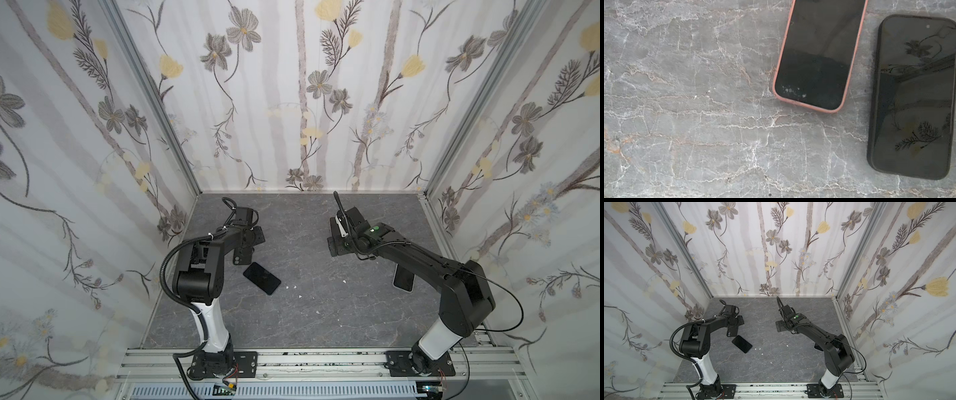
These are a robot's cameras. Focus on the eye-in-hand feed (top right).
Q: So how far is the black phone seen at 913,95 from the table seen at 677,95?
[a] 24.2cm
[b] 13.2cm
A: [a]
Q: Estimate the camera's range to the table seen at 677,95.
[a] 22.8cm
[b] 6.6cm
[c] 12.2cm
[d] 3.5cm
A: [a]
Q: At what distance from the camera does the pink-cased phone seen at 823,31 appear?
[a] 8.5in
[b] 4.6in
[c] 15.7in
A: [a]
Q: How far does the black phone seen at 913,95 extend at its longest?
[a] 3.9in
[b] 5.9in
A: [b]
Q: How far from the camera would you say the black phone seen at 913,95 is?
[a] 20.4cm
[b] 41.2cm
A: [a]
